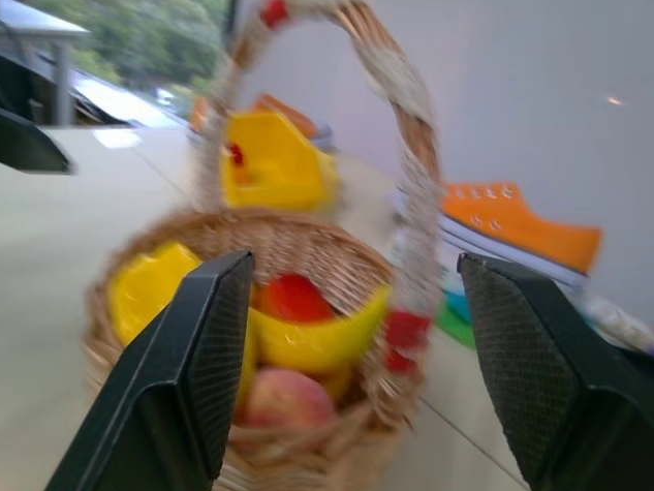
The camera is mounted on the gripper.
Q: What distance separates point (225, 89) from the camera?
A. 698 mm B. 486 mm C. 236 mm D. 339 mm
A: C.
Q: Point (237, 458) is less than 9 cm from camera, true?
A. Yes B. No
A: B.
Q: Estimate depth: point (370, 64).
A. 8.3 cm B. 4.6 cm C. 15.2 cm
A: C.
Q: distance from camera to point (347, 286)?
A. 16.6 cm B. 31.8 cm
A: B.
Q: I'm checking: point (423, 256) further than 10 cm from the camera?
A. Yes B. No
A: A.
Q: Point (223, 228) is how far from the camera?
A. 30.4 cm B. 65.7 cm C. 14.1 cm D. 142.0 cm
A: A.
